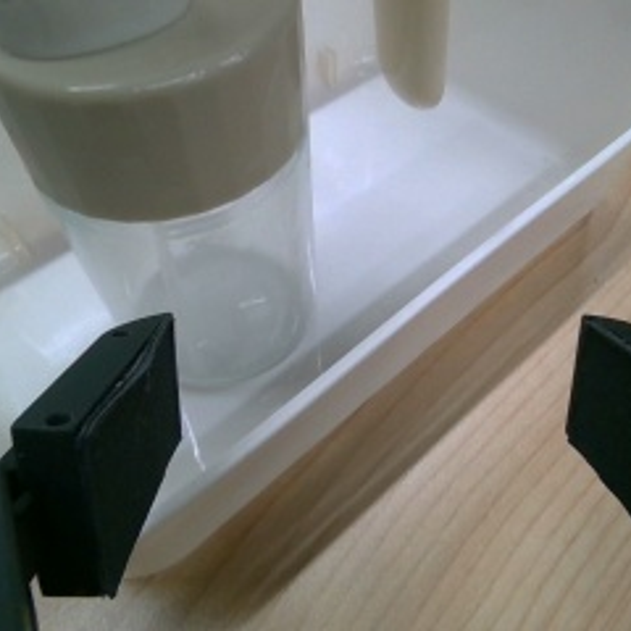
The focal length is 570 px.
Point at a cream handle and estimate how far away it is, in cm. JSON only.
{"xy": [411, 51], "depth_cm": 13.4}
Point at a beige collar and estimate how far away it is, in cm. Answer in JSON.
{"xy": [148, 111], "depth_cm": 9.0}
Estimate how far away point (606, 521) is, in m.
0.153
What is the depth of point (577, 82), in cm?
20.9
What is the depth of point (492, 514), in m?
0.155
